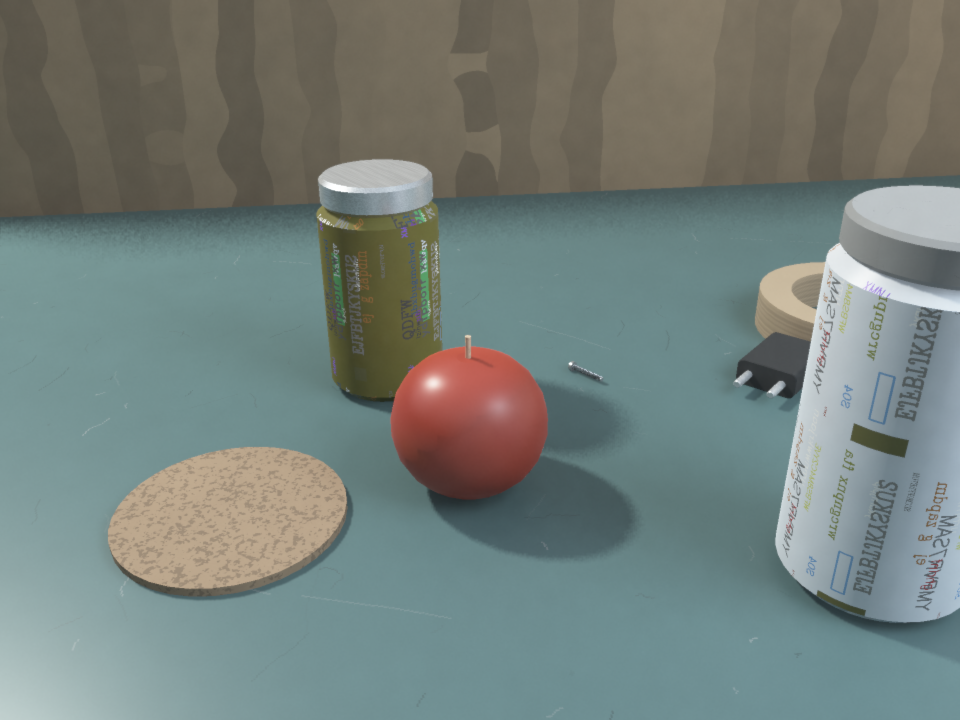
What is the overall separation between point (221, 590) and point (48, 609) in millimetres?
66

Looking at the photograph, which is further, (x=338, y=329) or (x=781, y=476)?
(x=338, y=329)

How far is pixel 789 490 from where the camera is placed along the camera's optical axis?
0.344 meters

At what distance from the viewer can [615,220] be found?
2.482 feet

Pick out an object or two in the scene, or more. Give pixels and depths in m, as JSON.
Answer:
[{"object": "coaster", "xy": [227, 521], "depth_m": 0.383}, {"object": "jar", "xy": [379, 273], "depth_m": 0.442}]

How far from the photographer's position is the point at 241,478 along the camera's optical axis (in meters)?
0.412

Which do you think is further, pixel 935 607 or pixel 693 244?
pixel 693 244

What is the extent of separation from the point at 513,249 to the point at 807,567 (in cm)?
40.7

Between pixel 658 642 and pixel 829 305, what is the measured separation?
136 millimetres

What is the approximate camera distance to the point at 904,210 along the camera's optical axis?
293 millimetres

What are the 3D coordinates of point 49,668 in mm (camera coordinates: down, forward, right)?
(110, 315, -154)

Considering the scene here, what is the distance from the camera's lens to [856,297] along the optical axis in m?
0.288

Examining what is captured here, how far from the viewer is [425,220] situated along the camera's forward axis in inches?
17.47

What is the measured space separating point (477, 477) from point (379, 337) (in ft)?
0.384

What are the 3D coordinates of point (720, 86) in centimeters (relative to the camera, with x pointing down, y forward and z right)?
(-24.9, 80.4, 21.9)

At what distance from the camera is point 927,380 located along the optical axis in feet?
0.920

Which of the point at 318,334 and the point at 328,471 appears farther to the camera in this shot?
the point at 318,334

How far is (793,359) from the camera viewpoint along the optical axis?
0.490 m
